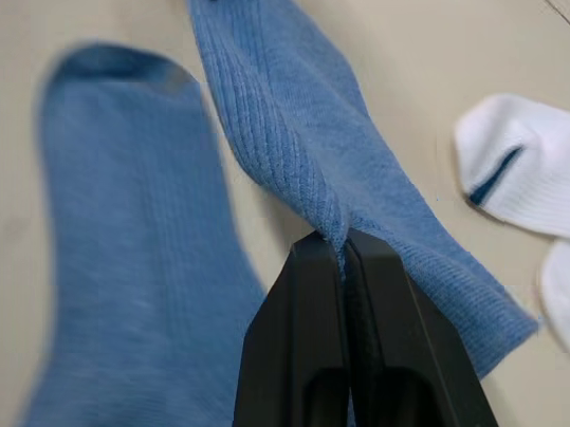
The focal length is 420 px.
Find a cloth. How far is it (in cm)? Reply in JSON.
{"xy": [537, 166], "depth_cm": 20.2}
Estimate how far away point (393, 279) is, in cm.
7.1
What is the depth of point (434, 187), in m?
0.196
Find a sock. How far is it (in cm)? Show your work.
Position in the image: (159, 293)
Edge pixels: (55, 249), (249, 266)
Apparent span = sqrt((249 - 55)^2 + (266 - 249)^2) = 195 px
Real span ≈ 7.6 cm
Depth = focal length * real span / apparent span = 420 * 7.6 / 195 = 16.4 cm
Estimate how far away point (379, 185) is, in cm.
16.1
